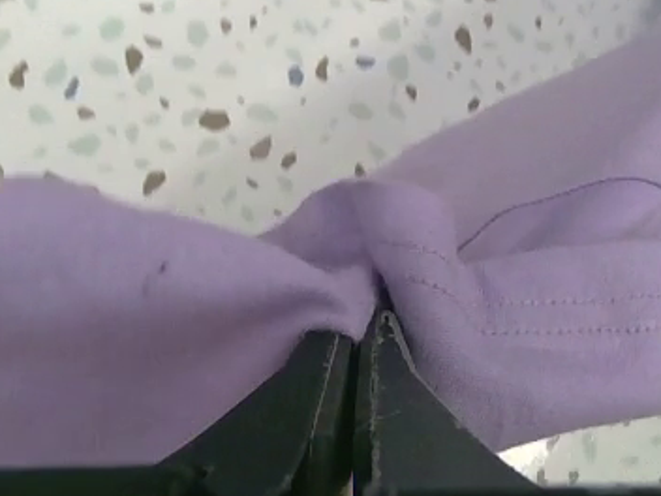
(1) how much behind the point at (168, 93) is the point at (502, 4)
Give it in centimetres. Number only.
Solution: 9.1
(2) Seen from the camera, which is farther off, the point at (395, 337) or the point at (353, 6)?
Solution: point at (353, 6)
(3) Tell me which of the point at (556, 403) and the point at (261, 138) sits nearer to the lens.
Solution: point at (556, 403)
(4) How much distance separates the camera from the point at (432, 305) (centimetres)? Number only.
Solution: 13.6
(5) The point at (395, 337) from the point at (168, 93), distance (centimetres)? Number only.
Solution: 42.8
